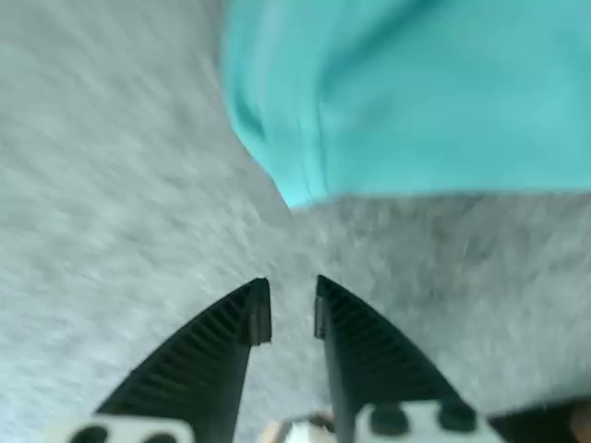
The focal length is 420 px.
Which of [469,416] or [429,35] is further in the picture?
[429,35]

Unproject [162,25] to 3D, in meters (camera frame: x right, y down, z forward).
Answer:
(-0.041, -0.061, 0.129)

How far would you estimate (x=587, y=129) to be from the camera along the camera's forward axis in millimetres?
156

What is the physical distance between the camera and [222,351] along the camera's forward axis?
0.323 ft

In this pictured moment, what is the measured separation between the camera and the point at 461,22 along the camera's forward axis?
13.4 cm

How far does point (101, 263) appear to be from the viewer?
0.572 ft

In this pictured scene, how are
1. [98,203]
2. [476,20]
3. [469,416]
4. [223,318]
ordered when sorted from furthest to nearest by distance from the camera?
1. [98,203]
2. [476,20]
3. [223,318]
4. [469,416]

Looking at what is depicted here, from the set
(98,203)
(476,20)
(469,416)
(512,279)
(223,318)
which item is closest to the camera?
(469,416)

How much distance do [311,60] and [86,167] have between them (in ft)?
0.29

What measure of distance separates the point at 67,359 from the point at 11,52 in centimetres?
14.4

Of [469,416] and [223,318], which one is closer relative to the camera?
[469,416]

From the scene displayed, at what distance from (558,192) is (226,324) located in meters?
0.15

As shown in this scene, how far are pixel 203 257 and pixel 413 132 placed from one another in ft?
0.32

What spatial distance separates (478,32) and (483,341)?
0.16 m

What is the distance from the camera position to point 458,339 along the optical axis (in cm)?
22.0

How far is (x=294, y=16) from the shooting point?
0.422 feet

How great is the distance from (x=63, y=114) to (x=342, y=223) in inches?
4.27

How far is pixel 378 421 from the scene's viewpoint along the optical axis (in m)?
0.07

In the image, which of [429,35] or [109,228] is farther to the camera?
[109,228]

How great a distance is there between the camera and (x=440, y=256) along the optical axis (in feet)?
0.61

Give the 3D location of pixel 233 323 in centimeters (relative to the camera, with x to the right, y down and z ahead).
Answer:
(-1.6, 2.6, 10.9)

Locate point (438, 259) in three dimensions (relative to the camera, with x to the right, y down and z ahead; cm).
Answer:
(6.4, 1.6, 18.7)

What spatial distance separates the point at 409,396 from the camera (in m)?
0.08
